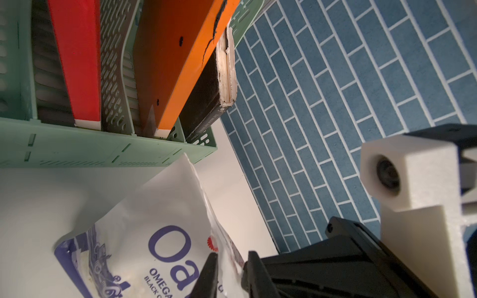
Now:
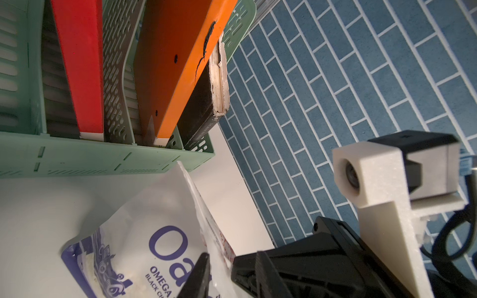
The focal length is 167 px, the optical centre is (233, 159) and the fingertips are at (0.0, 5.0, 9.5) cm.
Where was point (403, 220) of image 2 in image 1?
[451, 227]
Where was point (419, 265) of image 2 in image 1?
[465, 278]
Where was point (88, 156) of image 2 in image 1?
[83, 147]
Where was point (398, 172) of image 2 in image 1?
[451, 172]
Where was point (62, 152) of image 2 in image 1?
[55, 141]
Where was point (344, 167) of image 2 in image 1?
[375, 164]
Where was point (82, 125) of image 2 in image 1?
[77, 112]
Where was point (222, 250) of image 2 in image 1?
[232, 254]
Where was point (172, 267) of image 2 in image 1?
[173, 270]
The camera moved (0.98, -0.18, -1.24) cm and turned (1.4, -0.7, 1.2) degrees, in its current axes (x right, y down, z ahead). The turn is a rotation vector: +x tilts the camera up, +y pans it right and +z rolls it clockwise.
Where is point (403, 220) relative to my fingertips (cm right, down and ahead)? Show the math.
In image 1: (451, 227)
Lens distortion: small
Corrected for the turn = (451, 227) rotated by (-1.4, 0.7, -1.2) degrees = (460, 228)
Disparity in x = 460 - 403 = 57 px
Pixels from centre = 460 - 233 = 227 px
Depth = (focal length · move right - pixels from centre · move ahead) / disparity = (167 · 0.98 - 227 · (-1.24)) / 57 = (163.66 - (-281.48)) / 57 = 445.14 / 57 = 7.8 cm
Right of the camera ≈ 8.0 cm
Down from the camera ≈ 2.7 cm
Offset = (right, down, depth) - fingertips = (8.0, 2.7, 7.8) - (0.0, 5.0, 9.5) = (8.0, -2.3, -1.7) cm
Between the fingers? no
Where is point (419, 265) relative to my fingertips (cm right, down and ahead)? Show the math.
In image 1: (465, 278)
Lens distortion: small
Corrected for the turn = (465, 278) rotated by (-1.4, 0.7, -1.2) degrees = (478, 281)
Disparity in x = 478 - 419 = 59 px
Pixels from centre = 478 - 233 = 245 px
Depth = (focal length · move right - pixels from centre · move ahead) / disparity = (167 · 0.98 - 245 · (-1.24)) / 59 = (163.66 - (-303.8)) / 59 = 467.46 / 59 = 7.9 cm
Right of the camera ≈ 8.9 cm
Down from the camera ≈ 4.7 cm
Offset = (right, down, depth) - fingertips = (8.9, 4.7, 7.9) - (0.0, 5.0, 9.5) = (8.9, -0.3, -1.6) cm
Between the fingers? no
